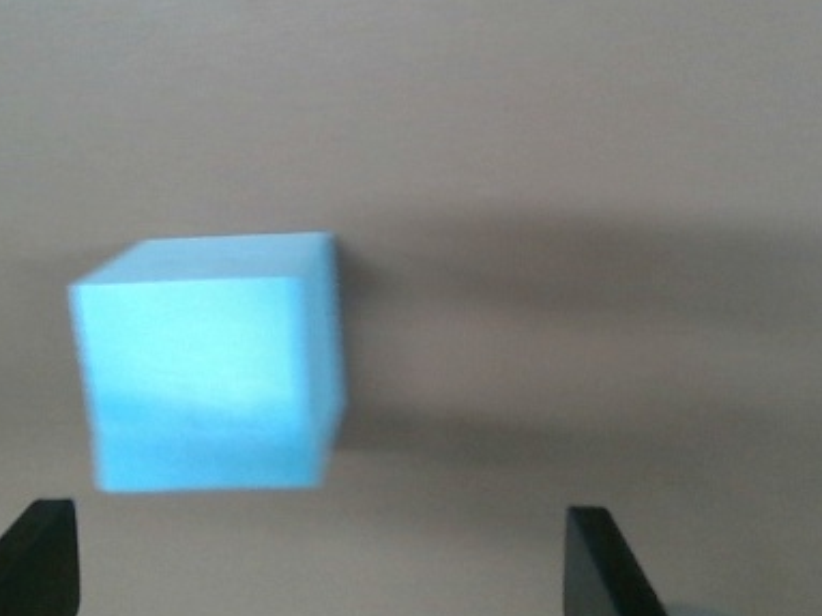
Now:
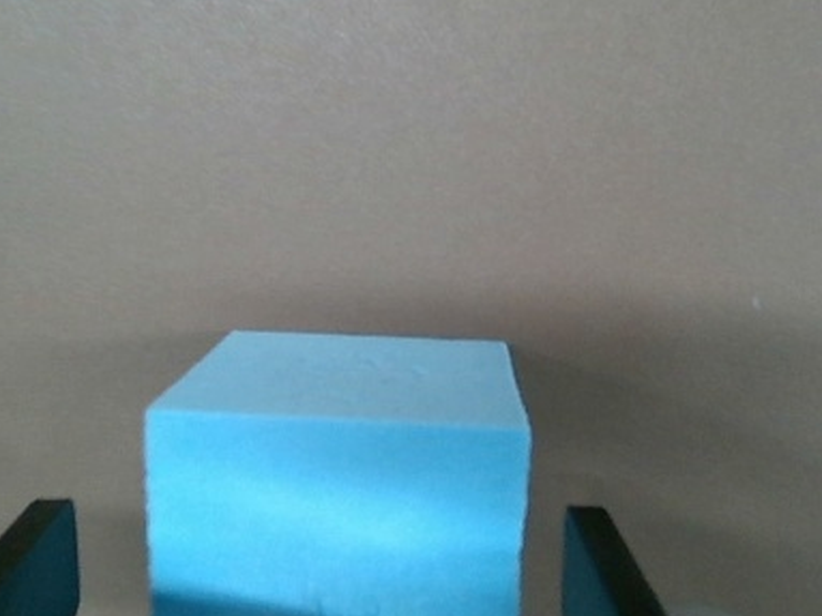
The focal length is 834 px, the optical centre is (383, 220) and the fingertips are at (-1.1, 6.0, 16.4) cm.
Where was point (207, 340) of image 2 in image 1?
[124, 246]
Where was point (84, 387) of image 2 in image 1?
[47, 288]
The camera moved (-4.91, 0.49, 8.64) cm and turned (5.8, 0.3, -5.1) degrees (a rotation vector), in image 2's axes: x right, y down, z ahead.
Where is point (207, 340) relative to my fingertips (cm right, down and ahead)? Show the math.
Match in image 1: (124, 246)
Lens distortion: small
Without the rotation = (124, 246) rotated by (-5.8, -0.3, 5.1) degrees = (112, 307)
Parallax in x = 112 − 207 = -95 px
Pixels from centre = 112 − 383 = -271 px
Depth = (focal length × move right − pixels from centre × move ahead) ÷ parallax = (834 × (-4.91) − (-271) × 8.64) ÷ (-95) = (-4094.94 − (-2341.44)) ÷ (-95) = -1753.5 ÷ (-95) = 18.5 cm
Right of the camera = (x − centre x) × depth ÷ focal length = (207 − 383) × 18.5 ÷ 834 = -3.9 cm
Down from the camera = (y − centre y) × depth ÷ focal length = (340 − 220) × 18.5 ÷ 834 = 2.7 cm
From the fingertips = (right, down, depth) − fingertips = (-3.9, 2.7, 18.5) − (-1.1, 6.0, 16.4) = (-2.8, -3.3, 2.1) cm
Is that point where the fingertips would close? no
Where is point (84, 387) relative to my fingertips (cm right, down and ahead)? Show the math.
Match in image 1: (47, 288)
Lens distortion: small
Without the rotation = (47, 288) rotated by (-5.8, -0.3, 5.1) degrees = (29, 343)
Parallax in x = 29 − 84 = -55 px
Pixels from centre = 29 − 383 = -354 px
Depth = (focal length × move right − pixels from centre × move ahead) ÷ parallax = (834 × (-4.91) − (-354) × 8.64) ÷ (-55) = (-4094.94 − (-3058.56)) ÷ (-55) = -1036.38 ÷ (-55) = 18.8 cm
Right of the camera = (x − centre x) × depth ÷ focal length = (84 − 383) × 18.8 ÷ 834 = -6.7 cm
Down from the camera = (y − centre y) × depth ÷ focal length = (387 − 220) × 18.8 ÷ 834 = 3.8 cm
From the fingertips = (right, down, depth) − fingertips = (-6.7, 3.8, 18.8) − (-1.1, 6.0, 16.4) = (-5.6, -2.2, 2.4) cm
Is that point where the fingertips would close? no
